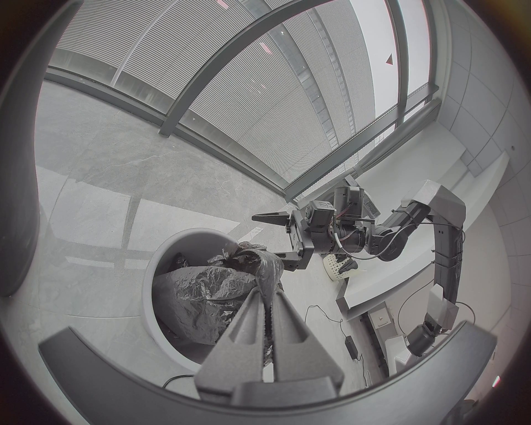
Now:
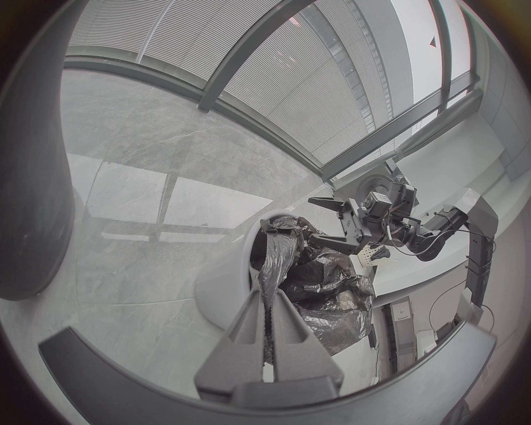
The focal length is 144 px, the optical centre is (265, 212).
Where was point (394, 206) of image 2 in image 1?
moved
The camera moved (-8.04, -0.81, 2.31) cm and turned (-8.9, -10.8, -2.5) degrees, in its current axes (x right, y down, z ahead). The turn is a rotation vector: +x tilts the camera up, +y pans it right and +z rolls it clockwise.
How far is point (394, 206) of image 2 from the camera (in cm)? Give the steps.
In image 1: it moved, so can't triangulate
Depth by eye: about 19.5 cm
